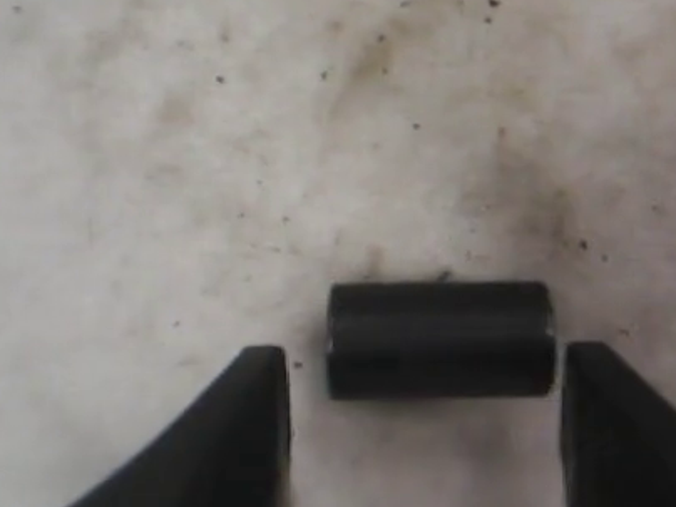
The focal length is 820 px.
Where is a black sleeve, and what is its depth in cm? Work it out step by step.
Location: (439, 340)
Opposite edges: (328, 340), (554, 340)
Size in pixels = 554 - 328 = 226 px
Physical size ≈ 3.4 cm
Depth = focal length × physical size / size in pixels = 820 × 3.4 / 226 = 12.3 cm
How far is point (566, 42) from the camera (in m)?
0.129
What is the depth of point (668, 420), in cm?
9.3
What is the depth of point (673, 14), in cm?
12.8
